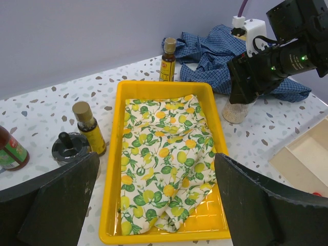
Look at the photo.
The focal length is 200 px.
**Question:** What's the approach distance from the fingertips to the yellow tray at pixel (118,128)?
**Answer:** 8.3 inches

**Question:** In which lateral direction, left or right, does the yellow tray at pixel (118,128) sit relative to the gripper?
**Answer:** left

